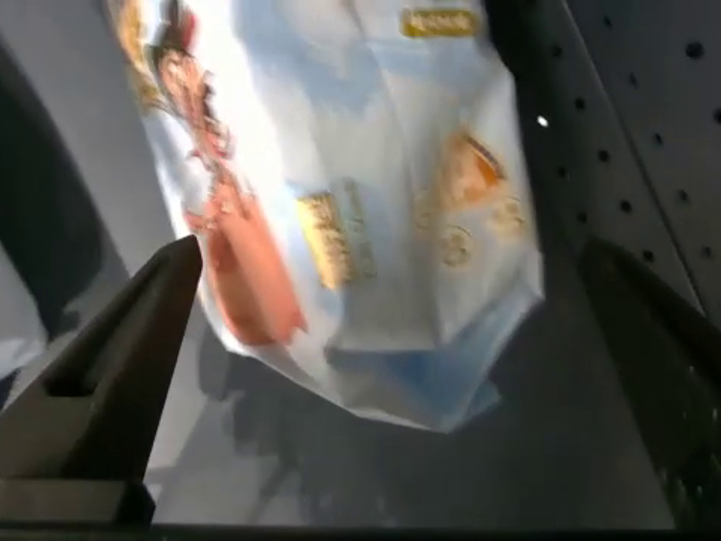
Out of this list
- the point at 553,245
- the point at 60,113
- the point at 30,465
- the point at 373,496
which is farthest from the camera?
the point at 553,245

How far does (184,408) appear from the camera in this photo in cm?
18.2

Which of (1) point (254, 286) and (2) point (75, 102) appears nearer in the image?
(1) point (254, 286)

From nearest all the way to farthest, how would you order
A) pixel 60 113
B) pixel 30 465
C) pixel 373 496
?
pixel 30 465
pixel 60 113
pixel 373 496

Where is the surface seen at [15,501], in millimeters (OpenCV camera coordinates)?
(-45, 30, 63)

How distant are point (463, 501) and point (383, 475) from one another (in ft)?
0.146

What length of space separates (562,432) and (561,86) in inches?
6.59

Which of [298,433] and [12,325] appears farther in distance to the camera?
[298,433]

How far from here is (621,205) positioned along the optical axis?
22.1cm

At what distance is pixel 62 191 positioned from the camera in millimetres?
174

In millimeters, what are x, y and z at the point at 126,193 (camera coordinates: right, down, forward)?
(-86, -28, 181)

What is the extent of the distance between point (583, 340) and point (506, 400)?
0.187 ft

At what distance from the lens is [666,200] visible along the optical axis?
20.3 cm

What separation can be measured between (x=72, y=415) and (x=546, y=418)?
22.9cm

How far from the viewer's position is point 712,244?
19.6cm

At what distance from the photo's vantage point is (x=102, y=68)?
0.595 ft

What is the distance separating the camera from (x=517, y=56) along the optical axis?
224mm

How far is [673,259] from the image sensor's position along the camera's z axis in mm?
212

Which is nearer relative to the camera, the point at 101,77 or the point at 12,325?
the point at 12,325

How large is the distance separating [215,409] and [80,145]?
0.108 m

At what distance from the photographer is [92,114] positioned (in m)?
0.179

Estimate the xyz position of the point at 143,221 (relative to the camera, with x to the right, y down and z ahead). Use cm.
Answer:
(-8.0, -1.8, 18.2)
